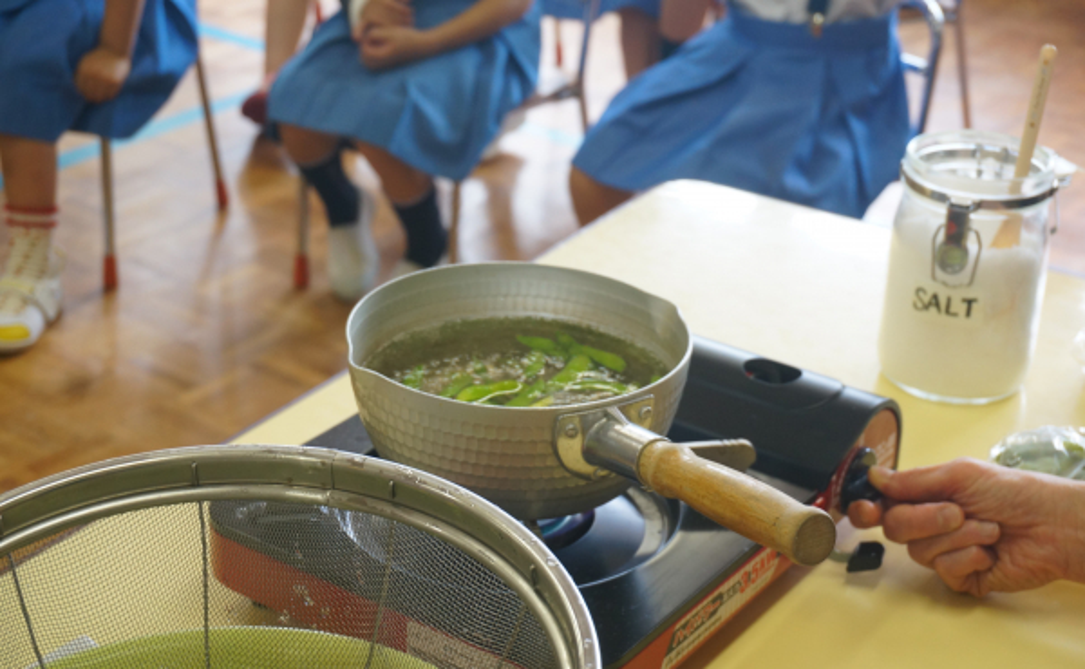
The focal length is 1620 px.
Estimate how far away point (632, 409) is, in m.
0.857
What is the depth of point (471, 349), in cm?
97.6
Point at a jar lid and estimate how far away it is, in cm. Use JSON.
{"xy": [979, 170], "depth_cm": 110.0}
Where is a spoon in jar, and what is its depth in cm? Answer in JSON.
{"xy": [1028, 147], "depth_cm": 102.9}
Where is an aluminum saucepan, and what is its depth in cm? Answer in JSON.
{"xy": [568, 433], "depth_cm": 84.9}
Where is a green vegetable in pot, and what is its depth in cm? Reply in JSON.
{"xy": [489, 391], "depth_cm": 93.9}
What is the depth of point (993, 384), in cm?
113.1
